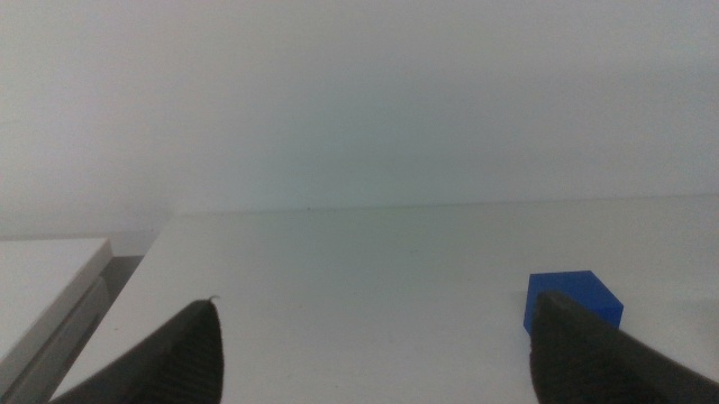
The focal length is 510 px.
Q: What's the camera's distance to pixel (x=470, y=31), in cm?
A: 56.9 cm
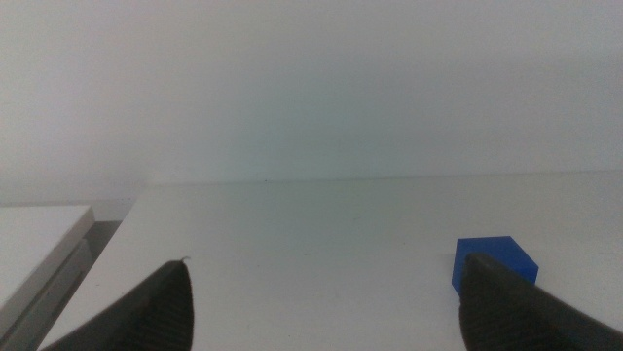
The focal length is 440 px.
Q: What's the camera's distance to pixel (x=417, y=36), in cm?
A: 57.3 cm
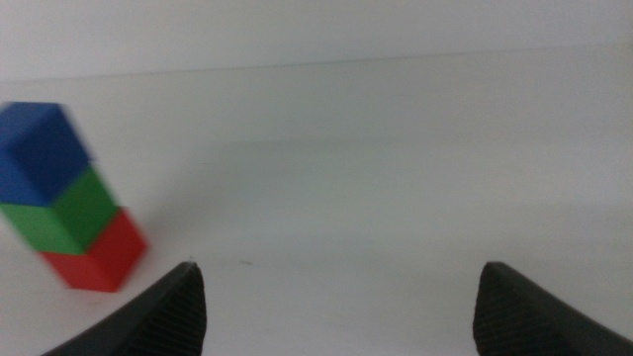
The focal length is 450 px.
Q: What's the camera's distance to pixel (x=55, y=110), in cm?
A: 29.3 cm
